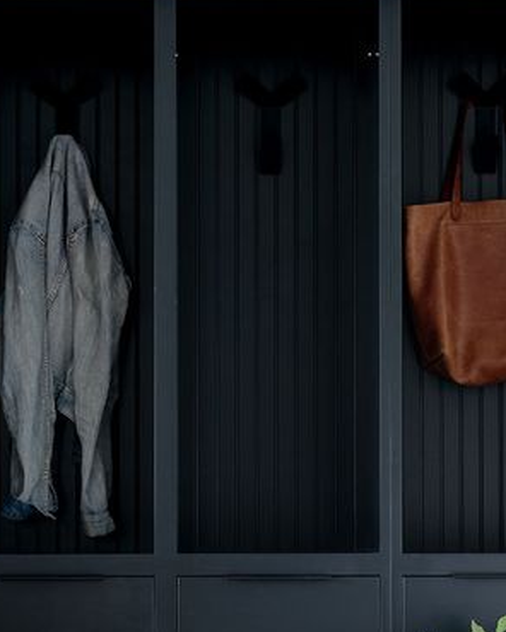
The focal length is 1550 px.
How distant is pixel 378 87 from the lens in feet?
10.5

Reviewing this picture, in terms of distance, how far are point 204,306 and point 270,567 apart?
2.17 feet

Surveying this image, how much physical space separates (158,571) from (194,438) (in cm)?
43

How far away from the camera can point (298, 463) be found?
11.3ft

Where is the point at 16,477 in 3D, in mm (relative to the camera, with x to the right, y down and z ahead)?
(-509, 348, 3335)

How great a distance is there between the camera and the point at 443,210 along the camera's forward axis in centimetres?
330

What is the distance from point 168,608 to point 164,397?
43 centimetres

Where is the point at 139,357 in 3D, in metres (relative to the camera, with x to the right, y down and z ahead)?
(-0.25, 0.09, 3.43)

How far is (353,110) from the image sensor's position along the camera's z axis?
3505mm

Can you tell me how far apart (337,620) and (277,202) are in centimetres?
96

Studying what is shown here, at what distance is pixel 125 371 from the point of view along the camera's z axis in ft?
11.2

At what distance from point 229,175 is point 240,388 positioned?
0.48m

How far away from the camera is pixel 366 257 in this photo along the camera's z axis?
3.40m

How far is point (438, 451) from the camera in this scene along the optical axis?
344cm

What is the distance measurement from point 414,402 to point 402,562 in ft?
1.54

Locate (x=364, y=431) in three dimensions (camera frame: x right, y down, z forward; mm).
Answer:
(239, 246, 3297)

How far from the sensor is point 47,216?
3.32 metres

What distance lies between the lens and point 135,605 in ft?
10.1
